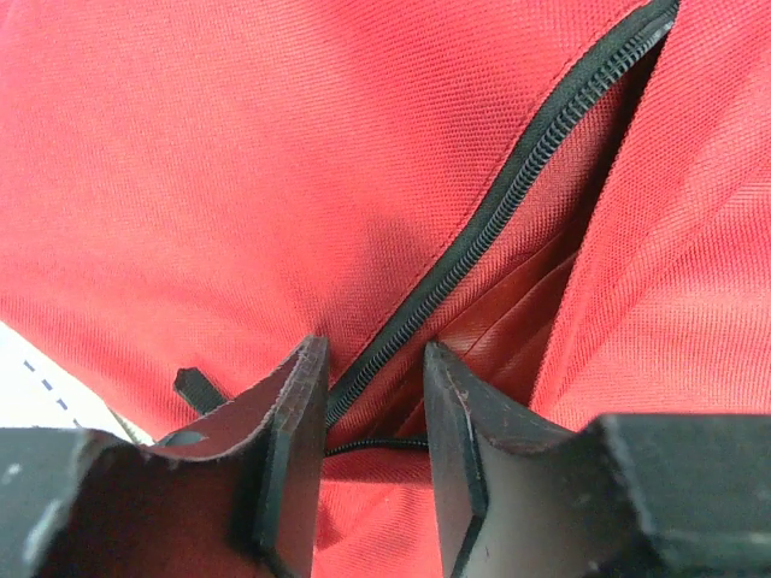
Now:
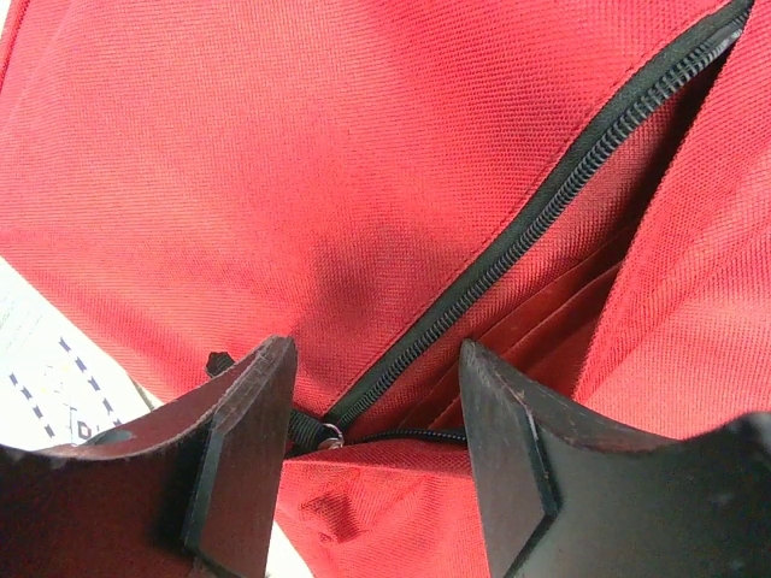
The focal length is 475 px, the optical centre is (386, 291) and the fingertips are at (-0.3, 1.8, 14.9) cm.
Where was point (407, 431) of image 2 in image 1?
[376, 441]
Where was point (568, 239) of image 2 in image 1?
[521, 234]
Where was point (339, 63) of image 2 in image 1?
[287, 71]
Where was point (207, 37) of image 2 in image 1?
[152, 53]
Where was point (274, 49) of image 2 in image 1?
[221, 62]
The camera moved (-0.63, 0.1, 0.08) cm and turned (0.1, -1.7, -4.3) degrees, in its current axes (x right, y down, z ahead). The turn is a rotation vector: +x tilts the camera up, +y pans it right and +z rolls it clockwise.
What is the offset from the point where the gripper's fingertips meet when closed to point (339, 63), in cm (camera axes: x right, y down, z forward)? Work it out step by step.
Same point in image 1: (287, 71)
Lens distortion: small
Without the rotation = (287, 71) rotated by (-0.1, 1.7, 4.3) degrees = (318, 67)
Disparity in x = 318 - 339 = -21 px
Pixels from centre = 318 - 386 = -68 px
Depth = (focal length × move right - pixels from centre × move ahead) / disparity = (475 × (-0.63) - (-68) × 0.08) / (-21) = (-299.25 - (-5.44)) / (-21) = -293.81 / (-21) = 14.0 cm
Right of the camera = (x - centre x) × depth / focal length = (339 - 386) × 14.0 / 475 = -1.4 cm
Down from the camera = (y - centre y) × depth / focal length = (63 - 291) × 14.0 / 475 = -6.7 cm
Offset = (right, down, depth) - fingertips = (-1.4, -6.7, 14.0) - (-0.3, 1.8, 14.9) = (-1.1, -8.5, -0.9) cm
Would closing now pinch that exact spot? no
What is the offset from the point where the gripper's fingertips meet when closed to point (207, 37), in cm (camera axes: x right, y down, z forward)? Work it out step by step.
Same point in image 1: (152, 53)
Lens distortion: small
Without the rotation = (152, 53) rotated by (-0.1, 1.7, 4.3) degrees = (188, 41)
Disparity in x = 188 - 207 = -19 px
Pixels from centre = 188 - 386 = -198 px
Depth = (focal length × move right - pixels from centre × move ahead) / disparity = (475 × (-0.63) - (-198) × 0.08) / (-19) = (-299.25 - (-15.84)) / (-19) = -283.41 / (-19) = 14.9 cm
Right of the camera ≈ -5.7 cm
Down from the camera ≈ -8.1 cm
Offset = (right, down, depth) - fingertips = (-5.7, -8.1, 14.9) - (-0.3, 1.8, 14.9) = (-5.4, -9.9, 0.0) cm
Would closing now pinch that exact spot? no
